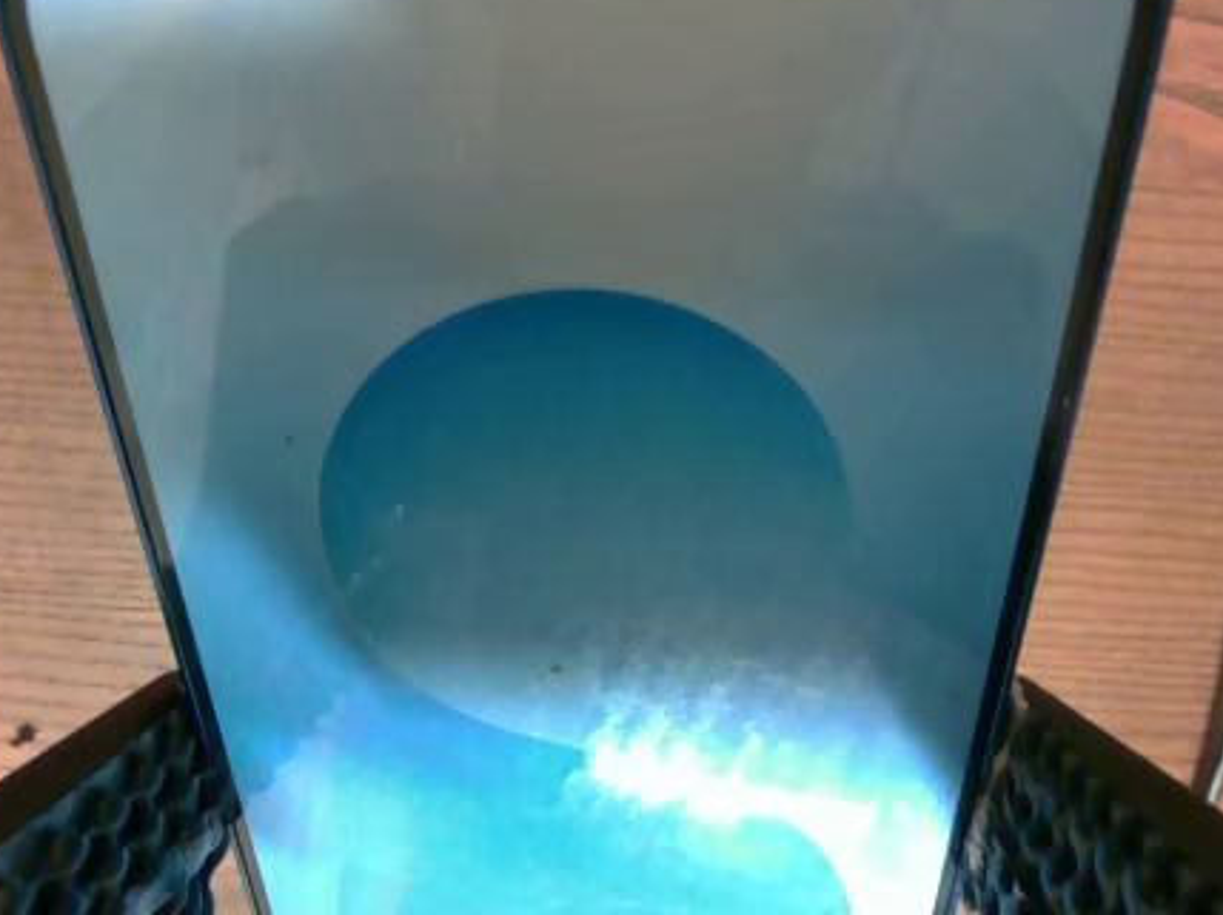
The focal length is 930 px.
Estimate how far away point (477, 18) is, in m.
0.060
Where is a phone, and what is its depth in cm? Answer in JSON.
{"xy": [585, 192], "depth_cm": 6.5}
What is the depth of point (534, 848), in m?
0.091
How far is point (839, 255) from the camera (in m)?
0.066
